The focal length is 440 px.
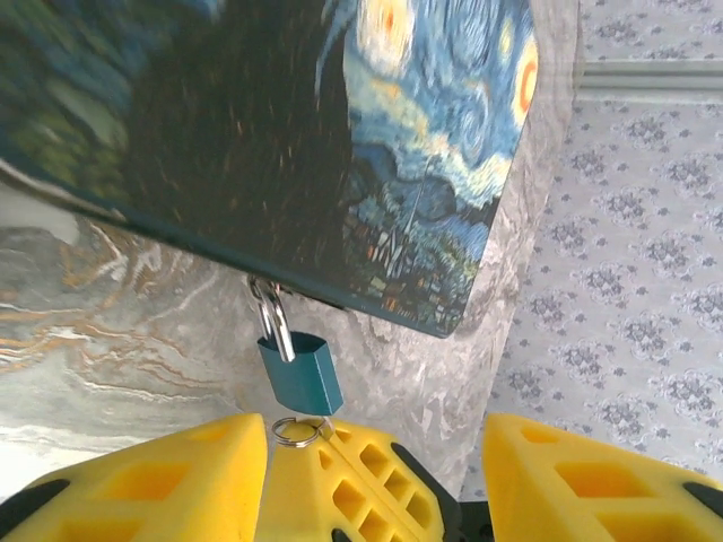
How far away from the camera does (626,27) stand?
579mm

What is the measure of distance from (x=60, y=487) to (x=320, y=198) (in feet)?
0.21

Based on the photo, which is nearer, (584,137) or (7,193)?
(7,193)

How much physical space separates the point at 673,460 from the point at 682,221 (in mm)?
314

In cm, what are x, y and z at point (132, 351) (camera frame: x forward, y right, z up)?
(14.5, -7.7, -2.6)

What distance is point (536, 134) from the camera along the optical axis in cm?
49.5

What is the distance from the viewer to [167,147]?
0.06m

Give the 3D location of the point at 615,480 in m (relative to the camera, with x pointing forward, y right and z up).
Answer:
(0.069, 0.039, -0.033)

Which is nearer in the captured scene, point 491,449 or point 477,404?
point 491,449

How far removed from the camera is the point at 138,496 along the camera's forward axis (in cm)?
7.1

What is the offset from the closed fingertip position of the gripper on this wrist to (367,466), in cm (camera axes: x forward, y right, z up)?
(7.1, -0.1, -3.8)

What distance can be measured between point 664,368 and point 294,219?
0.65 meters

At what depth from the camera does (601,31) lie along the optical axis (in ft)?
1.96

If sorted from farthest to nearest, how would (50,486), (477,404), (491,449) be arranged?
(477,404), (491,449), (50,486)

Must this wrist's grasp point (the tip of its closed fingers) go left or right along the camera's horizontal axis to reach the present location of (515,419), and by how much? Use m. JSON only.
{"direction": "right", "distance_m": 0.027}

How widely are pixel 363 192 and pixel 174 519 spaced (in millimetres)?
72

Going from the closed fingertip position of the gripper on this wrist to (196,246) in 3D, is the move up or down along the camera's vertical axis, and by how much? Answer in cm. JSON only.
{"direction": "up", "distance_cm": 3.9}

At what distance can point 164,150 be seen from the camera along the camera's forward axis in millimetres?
60

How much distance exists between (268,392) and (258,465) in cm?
12.4

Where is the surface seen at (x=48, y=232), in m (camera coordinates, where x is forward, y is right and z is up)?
(0.117, -0.085, 0.011)

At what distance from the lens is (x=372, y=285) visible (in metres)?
0.12

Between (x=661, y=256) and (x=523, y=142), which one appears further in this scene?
(x=661, y=256)

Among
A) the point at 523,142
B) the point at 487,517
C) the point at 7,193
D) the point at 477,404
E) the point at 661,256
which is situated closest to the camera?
the point at 7,193

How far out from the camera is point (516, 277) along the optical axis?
0.58 meters

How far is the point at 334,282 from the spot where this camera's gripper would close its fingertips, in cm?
3.5

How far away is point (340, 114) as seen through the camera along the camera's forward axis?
0.09 meters

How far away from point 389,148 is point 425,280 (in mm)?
51
